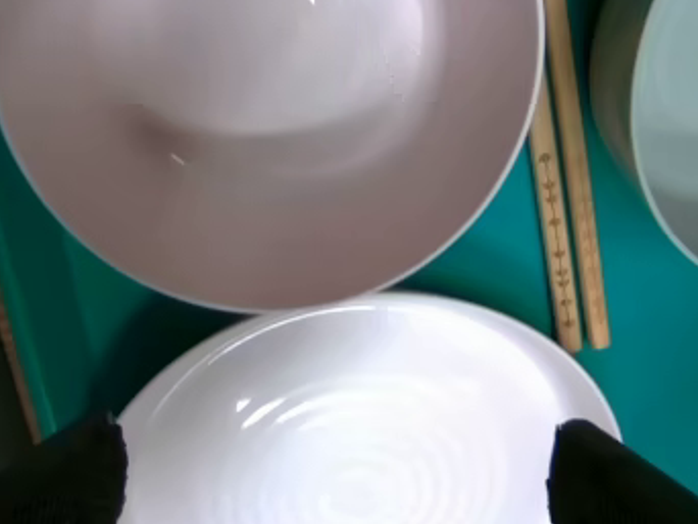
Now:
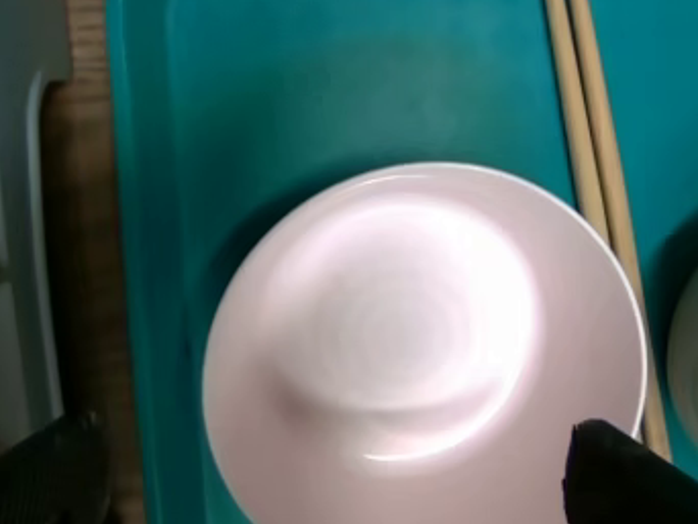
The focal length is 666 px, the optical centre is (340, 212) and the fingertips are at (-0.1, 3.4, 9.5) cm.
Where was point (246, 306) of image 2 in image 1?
[64, 12]
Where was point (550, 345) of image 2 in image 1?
[448, 43]
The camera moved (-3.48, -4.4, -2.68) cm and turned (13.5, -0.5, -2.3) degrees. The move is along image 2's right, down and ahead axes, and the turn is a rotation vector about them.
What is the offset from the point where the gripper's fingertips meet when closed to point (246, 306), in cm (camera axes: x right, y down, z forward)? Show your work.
In image 1: (64, 12)
Lens distortion: small
Corrected for the turn = (64, 12) rotated by (-13.5, 0.5, 2.3) degrees = (87, 165)
Parallax in x = 87 - 246 = -159 px
Pixels from centre = 87 - 340 = -253 px
Depth = (focal length * move right - pixels from centre * move ahead) / parallax = (666 * (-3.48) - (-253) * (-2.68)) / (-159) = (-2317.68 - 678.04) / (-159) = -2995.72 / (-159) = 18.8 cm
Right of the camera = (x - centre x) * depth / focal length = (246 - 340) * 18.8 / 666 = -2.7 cm
Down from the camera = (y - centre y) * depth / focal length = (306 - 212) * 18.8 / 666 = 2.7 cm
Offset = (right, down, depth) - fingertips = (-2.7, 2.7, 18.8) - (-0.1, 3.4, 9.5) = (-2.6, -0.7, 9.3) cm
Between the fingers? no
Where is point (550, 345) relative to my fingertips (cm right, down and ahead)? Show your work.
In image 1: (448, 43)
Lens distortion: small
Corrected for the turn = (448, 43) rotated by (-13.5, 0.5, 2.3) degrees = (454, 208)
Parallax in y = 208 - 345 = -137 px
Pixels from centre = 208 - 212 = -4 px
Depth = (focal length * move down - pixels from centre * move ahead) / parallax = (666 * (-4.4) - (-4) * (-2.68)) / (-137) = (-2930.4 - 10.72) / (-137) = -2941.12 / (-137) = 21.5 cm
Right of the camera = (x - centre x) * depth / focal length = (550 - 340) * 21.5 / 666 = 6.8 cm
Down from the camera = (y - centre y) * depth / focal length = (345 - 212) * 21.5 / 666 = 4.3 cm
Offset = (right, down, depth) - fingertips = (6.8, 4.3, 21.5) - (-0.1, 3.4, 9.5) = (6.9, 0.9, 12.0) cm
Between the fingers? no
